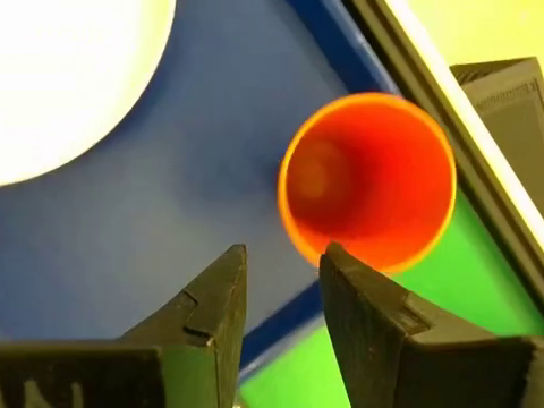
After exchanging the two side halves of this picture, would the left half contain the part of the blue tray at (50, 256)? No.
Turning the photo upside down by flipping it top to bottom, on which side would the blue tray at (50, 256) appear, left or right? Left.
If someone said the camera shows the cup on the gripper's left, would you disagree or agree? Disagree.
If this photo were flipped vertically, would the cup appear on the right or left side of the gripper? Right.
